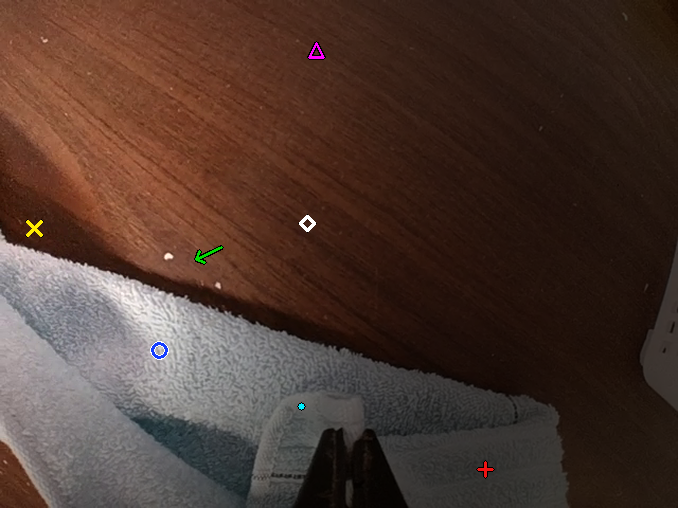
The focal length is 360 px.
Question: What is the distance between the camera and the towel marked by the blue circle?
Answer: Roughly 106 mm.

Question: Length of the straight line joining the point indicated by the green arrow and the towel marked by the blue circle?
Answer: Looks like 35 mm.

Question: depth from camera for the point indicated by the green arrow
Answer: Roughly 121 mm from the viewpoint.

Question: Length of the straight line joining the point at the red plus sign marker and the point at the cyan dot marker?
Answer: roughly 75 mm

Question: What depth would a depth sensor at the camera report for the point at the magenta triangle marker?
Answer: It's roughly 125 mm from the lens.

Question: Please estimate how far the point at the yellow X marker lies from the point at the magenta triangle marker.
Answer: Estimated: 138 mm.

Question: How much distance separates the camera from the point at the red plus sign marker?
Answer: It's about 112 mm away.

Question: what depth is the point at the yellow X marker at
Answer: Close to 111 mm.

